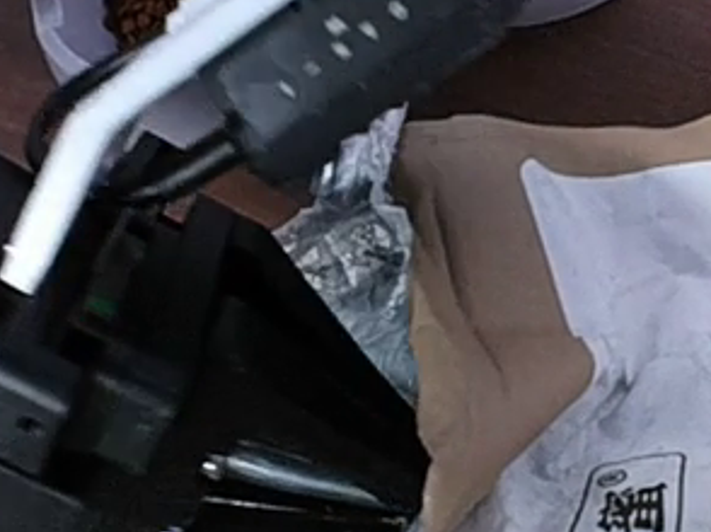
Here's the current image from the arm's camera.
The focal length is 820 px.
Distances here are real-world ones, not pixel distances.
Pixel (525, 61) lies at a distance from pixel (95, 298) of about 25.0 centimeters.
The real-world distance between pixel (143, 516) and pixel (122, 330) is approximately 4.3 centimeters.
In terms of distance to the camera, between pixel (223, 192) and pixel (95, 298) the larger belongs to pixel (223, 192).
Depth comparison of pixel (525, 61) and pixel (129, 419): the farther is pixel (525, 61).
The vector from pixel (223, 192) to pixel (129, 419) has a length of 23.9 centimeters.
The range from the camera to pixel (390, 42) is 11.9 centimeters.
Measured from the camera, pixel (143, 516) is 14.6 centimeters away.
